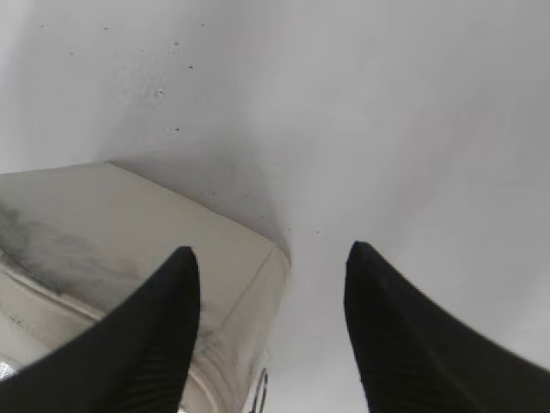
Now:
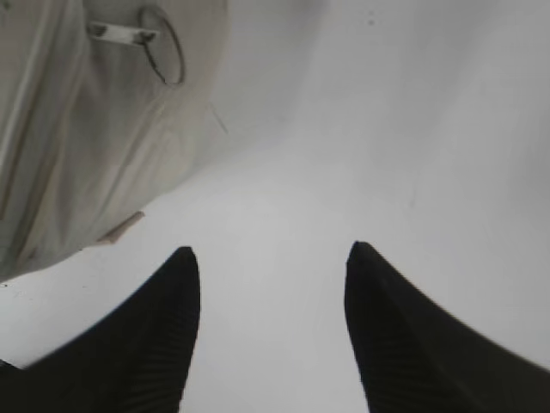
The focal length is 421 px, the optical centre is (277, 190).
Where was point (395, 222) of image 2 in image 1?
out of view
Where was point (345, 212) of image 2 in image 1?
out of view
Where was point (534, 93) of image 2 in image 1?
hidden
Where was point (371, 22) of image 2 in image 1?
hidden
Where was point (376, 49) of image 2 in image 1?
hidden
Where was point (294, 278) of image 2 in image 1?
out of view
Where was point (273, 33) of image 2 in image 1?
[333, 309]
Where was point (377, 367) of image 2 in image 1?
on the gripper
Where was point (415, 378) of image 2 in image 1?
on the gripper
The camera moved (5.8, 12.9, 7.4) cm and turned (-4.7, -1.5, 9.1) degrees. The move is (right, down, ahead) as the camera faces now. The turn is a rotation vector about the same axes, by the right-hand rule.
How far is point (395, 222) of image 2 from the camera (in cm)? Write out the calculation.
In image 1: out of view, so can't triangulate
Depth by eye ≈ 22.8 cm
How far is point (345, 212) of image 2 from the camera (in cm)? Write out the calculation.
In image 1: out of view, so can't triangulate
Depth by eye ≈ 23.2 cm
